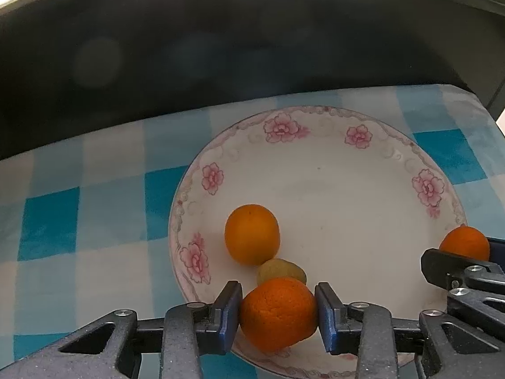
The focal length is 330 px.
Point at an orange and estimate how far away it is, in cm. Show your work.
Pixel: (278, 313)
Endpoints: (242, 331), (313, 296)
Size in pixels = √((313 − 242)² + (331 − 296)²) = 79 px
Actual size ≈ 3.3 cm
Distance from the camera = focal length × actual size ÷ size in pixels = 330 × 3.3 ÷ 79 = 13.8 cm
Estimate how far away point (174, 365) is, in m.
0.070
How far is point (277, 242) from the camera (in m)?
0.190
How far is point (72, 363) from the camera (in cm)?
6.0
